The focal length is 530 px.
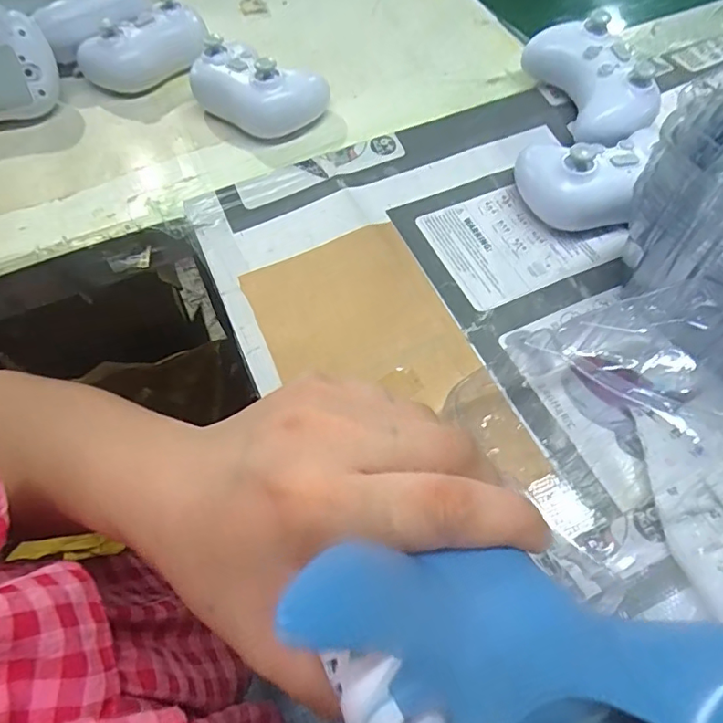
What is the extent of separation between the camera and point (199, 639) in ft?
0.882

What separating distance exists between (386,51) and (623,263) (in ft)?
1.003

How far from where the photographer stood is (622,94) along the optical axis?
15.26 inches

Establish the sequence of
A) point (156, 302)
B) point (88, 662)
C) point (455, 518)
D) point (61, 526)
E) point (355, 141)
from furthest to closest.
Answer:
point (156, 302)
point (355, 141)
point (61, 526)
point (88, 662)
point (455, 518)

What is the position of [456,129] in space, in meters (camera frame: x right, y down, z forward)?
(0.074, -0.181, 0.413)

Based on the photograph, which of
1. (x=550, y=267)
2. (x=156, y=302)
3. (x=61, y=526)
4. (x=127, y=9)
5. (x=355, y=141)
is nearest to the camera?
(x=61, y=526)

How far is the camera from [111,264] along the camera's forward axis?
380 millimetres

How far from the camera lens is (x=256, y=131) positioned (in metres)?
0.416

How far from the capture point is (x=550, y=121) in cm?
42.2

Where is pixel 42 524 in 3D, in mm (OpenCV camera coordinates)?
(-145, 74, 242)

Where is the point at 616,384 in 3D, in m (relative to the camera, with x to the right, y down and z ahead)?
(0.145, 0.013, 0.303)

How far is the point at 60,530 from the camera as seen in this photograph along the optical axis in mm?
248

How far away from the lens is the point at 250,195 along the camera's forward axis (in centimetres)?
38.7

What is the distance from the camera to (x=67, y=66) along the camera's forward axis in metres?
0.475

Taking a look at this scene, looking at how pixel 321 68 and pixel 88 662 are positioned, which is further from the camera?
pixel 321 68

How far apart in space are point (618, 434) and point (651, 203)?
0.129 metres

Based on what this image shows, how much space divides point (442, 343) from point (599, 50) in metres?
0.266

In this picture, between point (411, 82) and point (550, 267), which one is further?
point (411, 82)

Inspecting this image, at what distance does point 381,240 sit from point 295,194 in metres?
0.076

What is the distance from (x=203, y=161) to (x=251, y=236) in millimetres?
84

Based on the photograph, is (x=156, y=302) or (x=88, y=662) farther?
(x=156, y=302)

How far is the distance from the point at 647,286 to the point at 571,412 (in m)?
0.093

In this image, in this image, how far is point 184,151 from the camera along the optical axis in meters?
0.416
